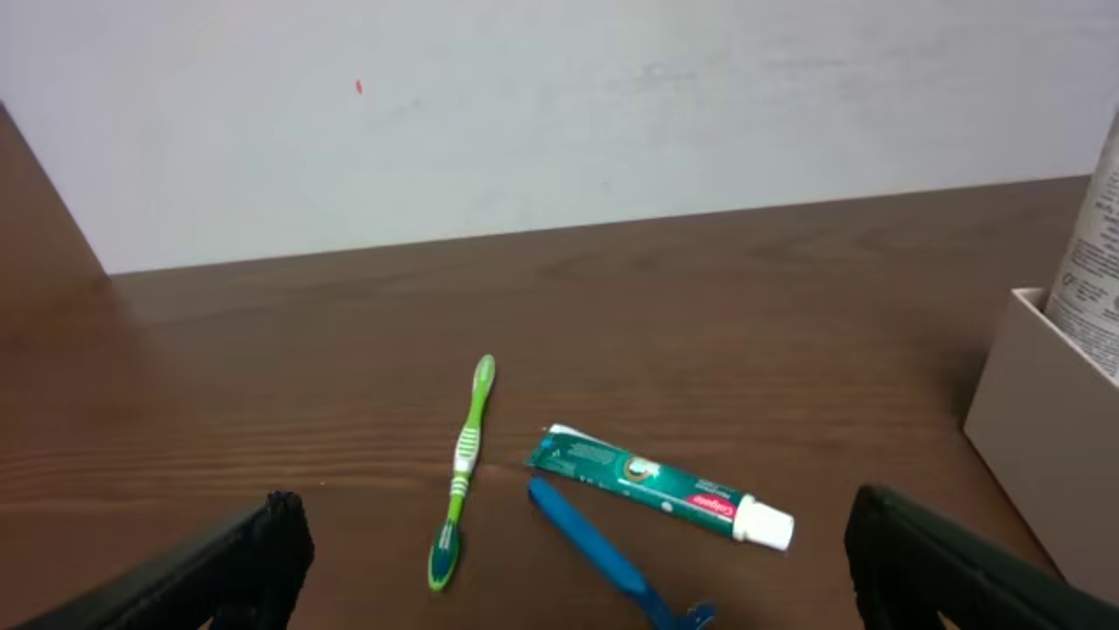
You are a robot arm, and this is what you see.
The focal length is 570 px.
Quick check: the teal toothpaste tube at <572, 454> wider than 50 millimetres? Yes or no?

No

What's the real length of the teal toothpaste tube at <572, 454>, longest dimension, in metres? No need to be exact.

0.14 metres

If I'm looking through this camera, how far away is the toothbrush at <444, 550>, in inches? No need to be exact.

11 inches

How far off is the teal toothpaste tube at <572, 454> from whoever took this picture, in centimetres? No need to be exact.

32 centimetres

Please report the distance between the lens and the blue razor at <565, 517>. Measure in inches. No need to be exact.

11 inches

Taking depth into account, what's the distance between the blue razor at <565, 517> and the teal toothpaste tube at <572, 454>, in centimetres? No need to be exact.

4 centimetres

